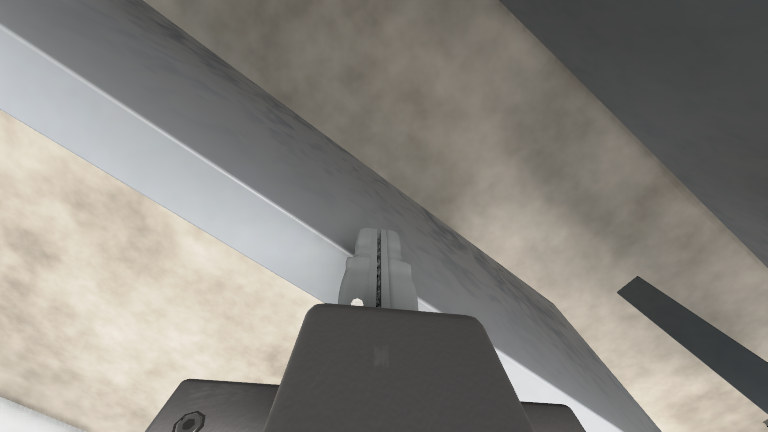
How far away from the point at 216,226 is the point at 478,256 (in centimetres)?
31.6

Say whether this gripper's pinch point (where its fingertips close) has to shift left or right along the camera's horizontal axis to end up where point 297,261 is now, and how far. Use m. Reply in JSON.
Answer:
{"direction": "left", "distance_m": 0.047}

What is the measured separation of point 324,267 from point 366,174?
0.635 ft

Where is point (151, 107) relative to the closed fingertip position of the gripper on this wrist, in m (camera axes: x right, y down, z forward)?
(-0.121, -0.074, -0.018)

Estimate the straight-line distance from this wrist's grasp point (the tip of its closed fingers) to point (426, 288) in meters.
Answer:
0.052

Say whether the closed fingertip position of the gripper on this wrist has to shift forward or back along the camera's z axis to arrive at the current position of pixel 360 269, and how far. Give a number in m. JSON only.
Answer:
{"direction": "back", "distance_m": 0.049}

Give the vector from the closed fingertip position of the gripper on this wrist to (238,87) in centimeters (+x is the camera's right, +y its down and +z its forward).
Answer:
(-14.6, -14.7, 11.8)

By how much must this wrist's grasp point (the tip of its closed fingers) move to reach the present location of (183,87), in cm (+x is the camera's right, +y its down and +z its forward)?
(-13.9, -10.7, 3.0)

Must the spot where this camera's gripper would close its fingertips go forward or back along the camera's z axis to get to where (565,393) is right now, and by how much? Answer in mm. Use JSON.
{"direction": "forward", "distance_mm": 31}

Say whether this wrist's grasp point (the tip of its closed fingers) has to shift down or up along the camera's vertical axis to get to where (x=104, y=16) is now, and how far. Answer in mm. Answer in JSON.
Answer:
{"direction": "up", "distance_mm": 165}

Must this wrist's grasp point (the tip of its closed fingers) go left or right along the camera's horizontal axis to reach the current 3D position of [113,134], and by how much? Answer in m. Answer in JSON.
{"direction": "left", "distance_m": 0.132}

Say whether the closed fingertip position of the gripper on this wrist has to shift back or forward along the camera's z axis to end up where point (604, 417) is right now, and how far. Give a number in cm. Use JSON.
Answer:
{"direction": "forward", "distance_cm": 4.1}

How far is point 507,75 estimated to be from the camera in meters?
0.537

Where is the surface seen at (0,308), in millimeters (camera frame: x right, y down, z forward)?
(-1054, 254, 765)

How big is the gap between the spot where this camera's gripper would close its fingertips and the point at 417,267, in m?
0.055

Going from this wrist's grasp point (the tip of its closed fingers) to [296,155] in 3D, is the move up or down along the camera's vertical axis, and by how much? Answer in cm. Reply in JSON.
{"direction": "up", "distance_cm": 6.6}

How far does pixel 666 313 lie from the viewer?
377 millimetres

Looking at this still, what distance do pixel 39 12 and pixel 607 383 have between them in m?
0.525

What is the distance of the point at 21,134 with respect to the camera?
596 millimetres

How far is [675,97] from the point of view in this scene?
1.211 feet
